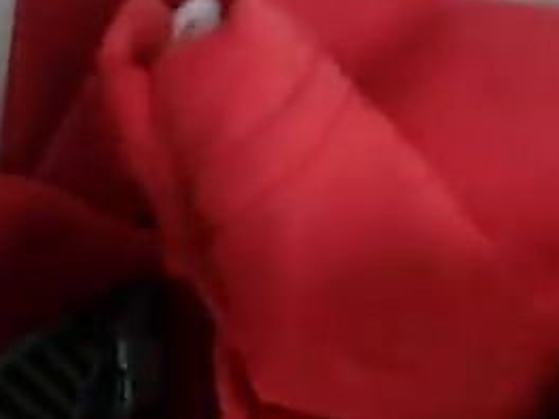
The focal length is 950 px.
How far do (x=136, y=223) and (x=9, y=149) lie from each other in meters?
0.021

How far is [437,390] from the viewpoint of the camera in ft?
0.391

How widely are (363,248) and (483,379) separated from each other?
0.073 feet

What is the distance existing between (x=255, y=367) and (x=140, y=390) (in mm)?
18

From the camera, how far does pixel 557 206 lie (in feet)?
0.430

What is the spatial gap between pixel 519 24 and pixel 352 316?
4.5 cm

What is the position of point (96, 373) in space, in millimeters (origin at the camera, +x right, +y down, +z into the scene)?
(-21, 19, 110)

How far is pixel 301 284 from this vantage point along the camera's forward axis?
0.381ft

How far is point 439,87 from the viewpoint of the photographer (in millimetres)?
127

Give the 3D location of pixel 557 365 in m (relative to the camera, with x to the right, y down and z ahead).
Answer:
(0.035, 0.019, 0.124)

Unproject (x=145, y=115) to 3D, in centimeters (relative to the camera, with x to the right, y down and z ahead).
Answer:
(-1.6, -1.1, 11.4)

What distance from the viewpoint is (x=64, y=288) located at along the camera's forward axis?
12.5cm

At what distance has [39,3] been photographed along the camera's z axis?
0.123 m

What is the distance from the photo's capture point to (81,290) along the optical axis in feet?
0.413

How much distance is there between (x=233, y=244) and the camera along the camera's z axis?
0.115m

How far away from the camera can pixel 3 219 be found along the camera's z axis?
121 millimetres

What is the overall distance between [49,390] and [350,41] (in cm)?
5.8
